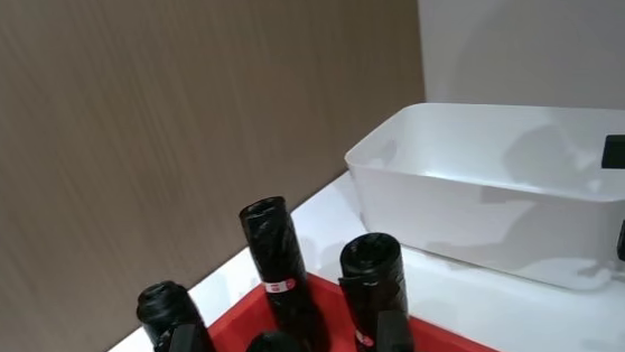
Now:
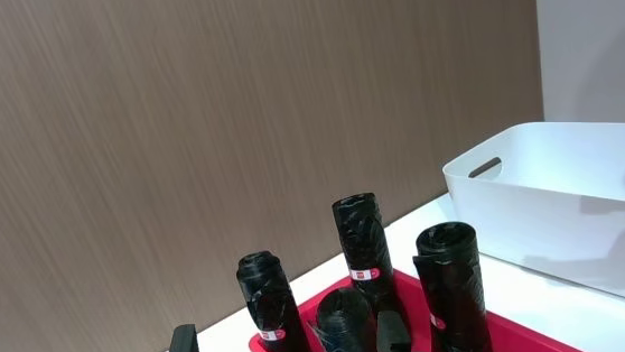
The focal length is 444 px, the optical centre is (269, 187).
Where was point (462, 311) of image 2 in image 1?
hidden
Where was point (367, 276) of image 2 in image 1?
[283, 288]
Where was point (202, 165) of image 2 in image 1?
[79, 171]
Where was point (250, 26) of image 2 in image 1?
[125, 2]
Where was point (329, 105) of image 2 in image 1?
[223, 92]
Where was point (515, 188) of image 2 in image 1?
[419, 179]
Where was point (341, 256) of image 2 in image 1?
[244, 251]
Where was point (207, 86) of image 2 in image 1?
[77, 77]
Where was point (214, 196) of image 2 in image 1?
[97, 206]
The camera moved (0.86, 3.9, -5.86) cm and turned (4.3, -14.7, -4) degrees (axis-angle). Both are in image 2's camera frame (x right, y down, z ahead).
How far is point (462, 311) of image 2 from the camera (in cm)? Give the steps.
In image 1: hidden, so can't triangulate
Depth ≈ 34.7 cm
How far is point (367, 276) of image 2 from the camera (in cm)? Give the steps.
In image 1: (283, 288)
Lens distortion: small
Without the rotation = (283, 288) rotated by (-4.3, 14.7, 4) degrees = (393, 334)
Disparity in y = 334 - 276 = 58 px
Pixels from centre = 334 - 187 = 147 px
Depth = (focal length × move down - pixels from centre × move ahead) / disparity = (444 × 3.9 - 147 × (-5.86)) / 58 = (1731.6 - (-861.42)) / 58 = 2593.02 / 58 = 44.7 cm
